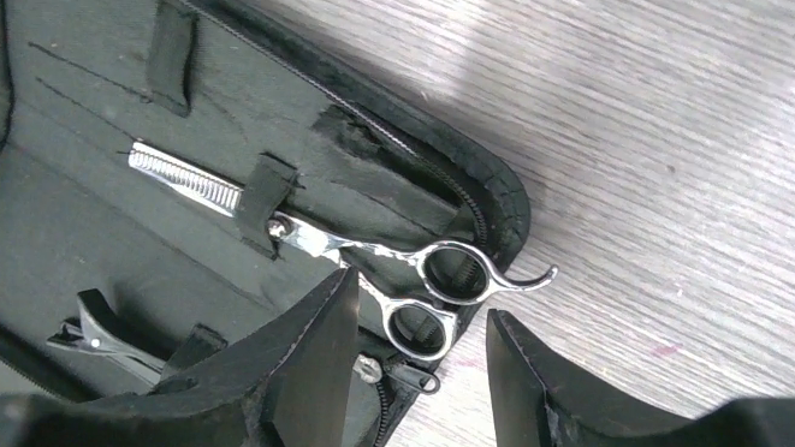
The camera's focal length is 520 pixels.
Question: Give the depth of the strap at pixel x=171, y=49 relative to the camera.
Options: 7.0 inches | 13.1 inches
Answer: 7.0 inches

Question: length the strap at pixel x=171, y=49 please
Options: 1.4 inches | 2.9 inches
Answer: 1.4 inches

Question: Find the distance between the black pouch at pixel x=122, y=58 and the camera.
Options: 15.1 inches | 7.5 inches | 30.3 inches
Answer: 7.5 inches

